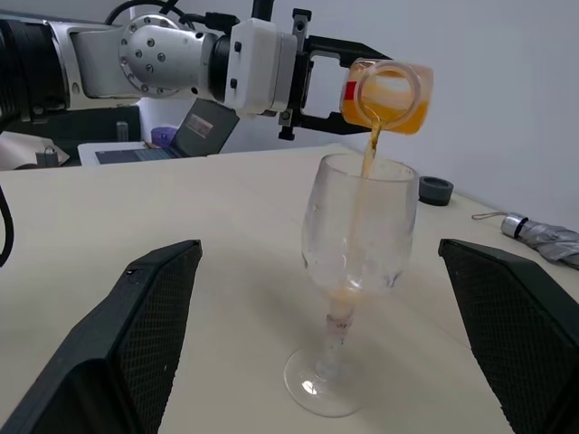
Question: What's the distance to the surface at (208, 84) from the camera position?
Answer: 27.9 cm.

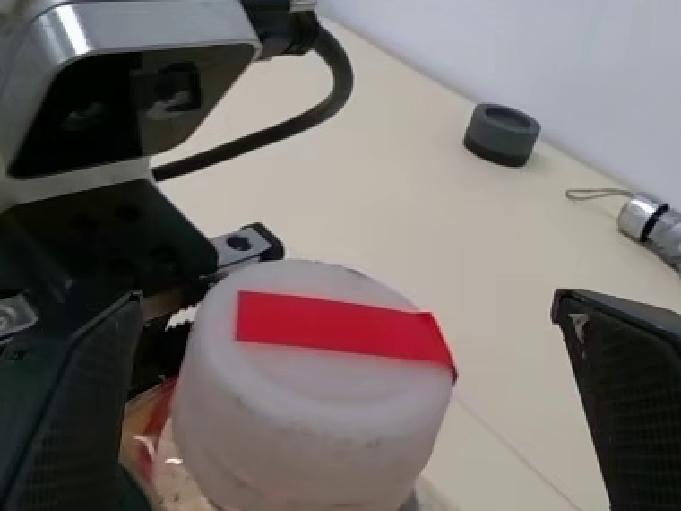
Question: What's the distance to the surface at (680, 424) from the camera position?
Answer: 7.8 cm.

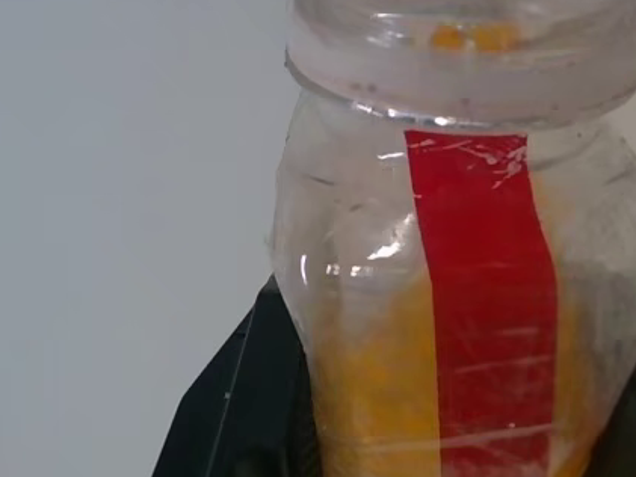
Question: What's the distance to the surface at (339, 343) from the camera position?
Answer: 6.5 cm.

